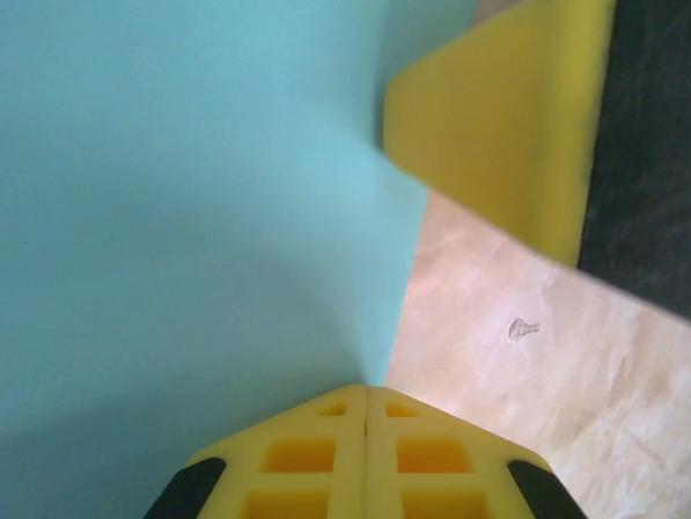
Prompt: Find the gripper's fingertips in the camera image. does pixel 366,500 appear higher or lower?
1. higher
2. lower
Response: 2. lower

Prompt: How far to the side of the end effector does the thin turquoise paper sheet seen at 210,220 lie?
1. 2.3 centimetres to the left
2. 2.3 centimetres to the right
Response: 1. 2.3 centimetres to the left

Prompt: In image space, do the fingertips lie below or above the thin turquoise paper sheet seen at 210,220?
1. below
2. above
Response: 1. below

